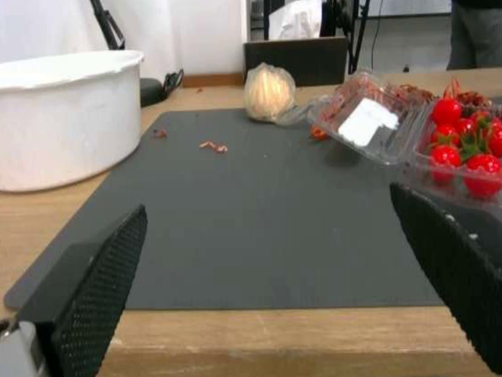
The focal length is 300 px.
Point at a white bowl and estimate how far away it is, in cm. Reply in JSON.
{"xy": [42, 117], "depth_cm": 29.0}
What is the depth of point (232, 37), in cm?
70.1
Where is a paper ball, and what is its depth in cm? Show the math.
Location: (269, 92)
Edges: (244, 86), (294, 101)
Apparent span = sqrt((294 - 244)^2 + (101 - 86)^2) = 52 px
Real span: about 8.1 cm
Distance from the camera = focal length * real span / apparent span = 300 * 8.1 / 52 = 46.7 cm
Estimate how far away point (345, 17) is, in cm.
192.9
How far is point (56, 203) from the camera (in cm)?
30.2
